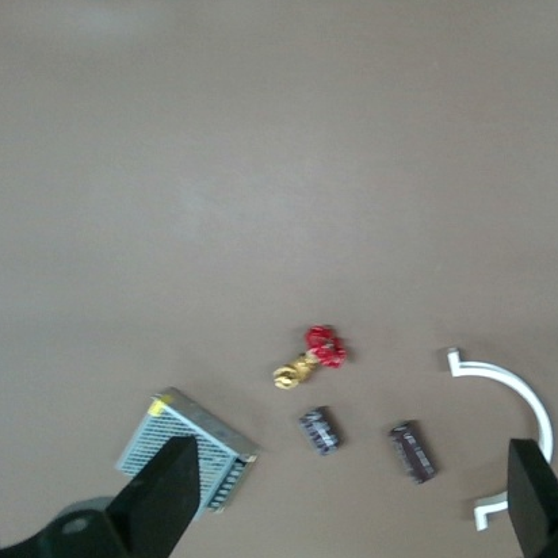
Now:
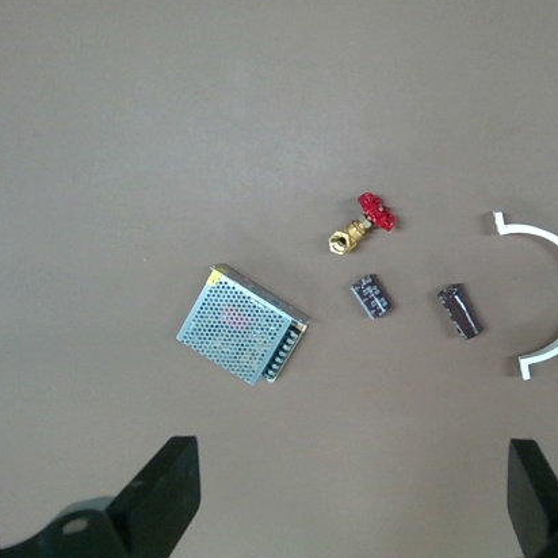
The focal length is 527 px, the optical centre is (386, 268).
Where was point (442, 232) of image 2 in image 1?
[396, 366]
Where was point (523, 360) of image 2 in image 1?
[479, 509]
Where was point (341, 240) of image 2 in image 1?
[288, 375]
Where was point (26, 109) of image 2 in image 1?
out of view
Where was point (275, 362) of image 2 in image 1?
[219, 494]
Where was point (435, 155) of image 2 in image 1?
[390, 286]
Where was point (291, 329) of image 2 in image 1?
[236, 462]
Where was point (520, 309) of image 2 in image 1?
[478, 450]
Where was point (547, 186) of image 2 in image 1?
[507, 323]
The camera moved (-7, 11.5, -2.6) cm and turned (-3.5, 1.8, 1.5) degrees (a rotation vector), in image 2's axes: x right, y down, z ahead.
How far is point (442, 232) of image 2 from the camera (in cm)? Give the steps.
Match in image 1: (396, 366)
Lens distortion: small
With the camera's turn undone = (396, 366) rotated by (3.5, -1.8, -1.5) degrees = (382, 333)
Disparity in y = 333 - 232 = 101 px
Pixels from centre = 333 - 268 = 65 px
Depth = (focal length * move down - pixels from centre * move ahead) / disparity = (527 * 11.5 - 65 * (-2.6)) / 101 = (6060.5 - (-169)) / 101 = 6229.5 / 101 = 61.7 cm
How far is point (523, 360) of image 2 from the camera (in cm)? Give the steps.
Match in image 1: (479, 509)
Lens distortion: small
With the camera's turn undone = (479, 509) rotated by (3.5, -1.8, -1.5) degrees = (466, 468)
Disparity in y = 468 - 360 = 108 px
Pixels from centre = 468 - 268 = 200 px
Depth = (focal length * move down - pixels from centre * move ahead) / disparity = (527 * 11.5 - 200 * (-2.6)) / 108 = (6060.5 - (-520)) / 108 = 6580.5 / 108 = 60.9 cm
